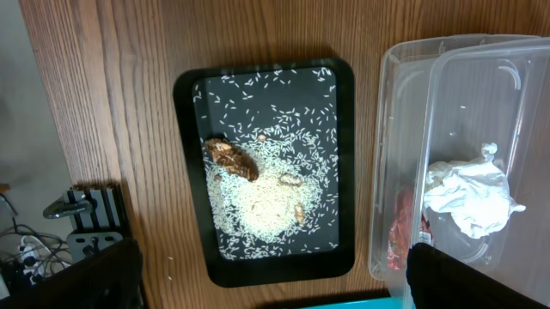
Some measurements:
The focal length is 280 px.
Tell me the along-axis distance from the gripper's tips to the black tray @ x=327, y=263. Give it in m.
around 0.216 m
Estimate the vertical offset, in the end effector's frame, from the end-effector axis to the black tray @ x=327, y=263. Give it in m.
down: 0.239 m
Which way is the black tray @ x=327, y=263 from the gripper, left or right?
right
